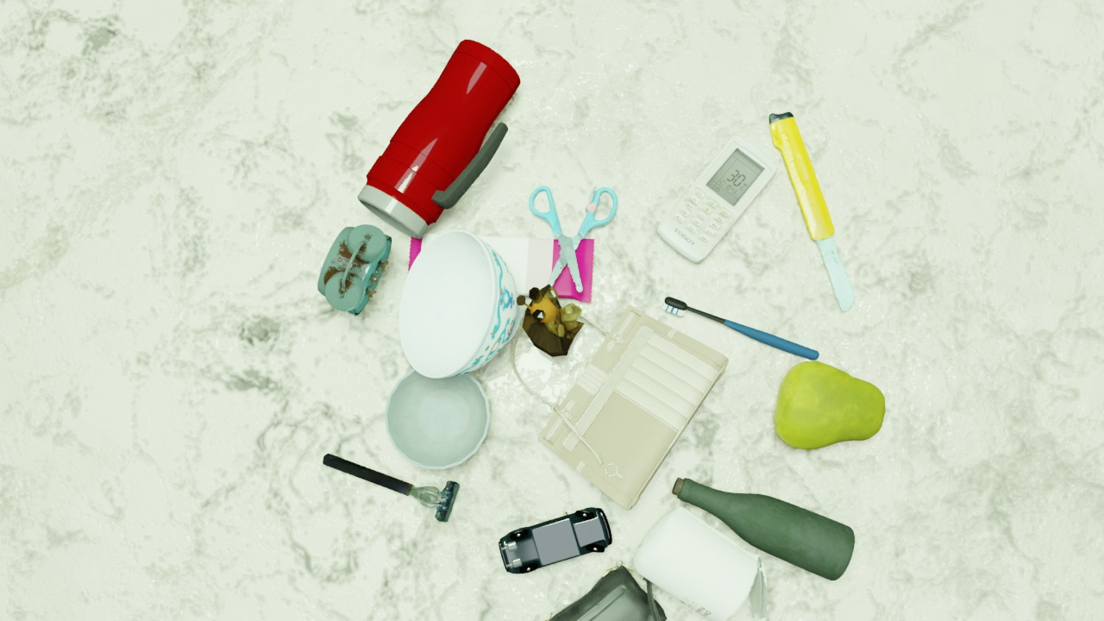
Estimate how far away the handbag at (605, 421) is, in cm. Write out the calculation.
Opposite edges: (513, 345), (670, 450)
Real size across the line of sight ~ 19.3 cm
Apparent size = sqrt((670 - 513)**2 + (450 - 345)**2) = 189 px
Focal length ~ 790 px
Distance = focal length * real size / apparent size = 790 * 19.3 / 189 = 80.7 cm
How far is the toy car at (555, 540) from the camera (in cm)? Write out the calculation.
Opposite edges: (501, 556), (609, 525)
Real size across the line of sight ~ 11.2 cm
Apparent size = sqrt((609 - 501)**2 + (556 - 525)**2) = 112 px
Distance = focal length * real size / apparent size = 790 * 11.2 / 112 = 79.0 cm
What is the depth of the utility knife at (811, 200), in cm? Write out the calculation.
Opposite edges: (777, 114), (851, 306)
Real size across the line of sight ~ 21.5 cm
Apparent size = sqrt((851 - 777)**2 + (306 - 114)**2) = 206 px
Distance = focal length * real size / apparent size = 790 * 21.5 / 206 = 82.5 cm
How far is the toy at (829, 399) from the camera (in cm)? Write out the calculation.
Opposite edges: (775, 405), (885, 405)
Real size across the line of sight ~ 10.9 cm
Apparent size = 885 - 775 = 110 px
Distance = focal length * real size / apparent size = 790 * 10.9 / 110 = 78.3 cm
